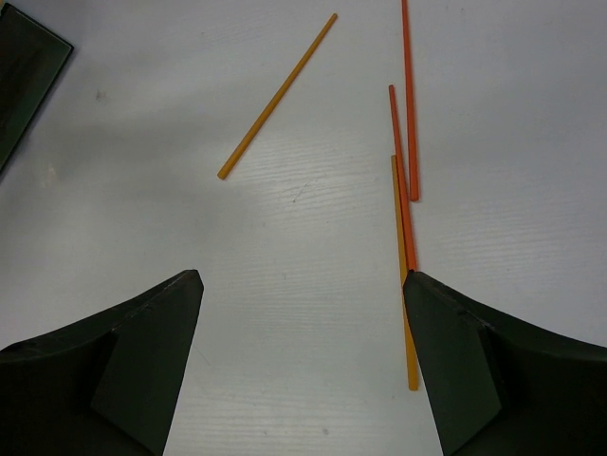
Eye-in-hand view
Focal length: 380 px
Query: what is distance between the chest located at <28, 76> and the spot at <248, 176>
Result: about 290 millimeters
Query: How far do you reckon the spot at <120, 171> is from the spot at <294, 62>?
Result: about 217 millimeters
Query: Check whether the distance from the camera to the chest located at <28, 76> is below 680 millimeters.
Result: yes
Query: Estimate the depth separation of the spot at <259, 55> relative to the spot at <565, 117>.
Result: about 89 millimeters
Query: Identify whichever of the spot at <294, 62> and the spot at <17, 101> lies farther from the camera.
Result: the spot at <17, 101>
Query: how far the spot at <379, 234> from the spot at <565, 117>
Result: about 163 millimeters
